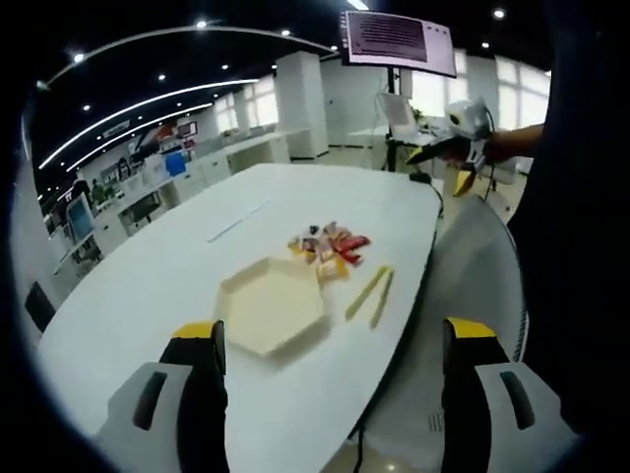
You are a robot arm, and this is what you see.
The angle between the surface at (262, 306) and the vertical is 89°.
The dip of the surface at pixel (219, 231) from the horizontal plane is 0°.
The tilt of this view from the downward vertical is 56°.
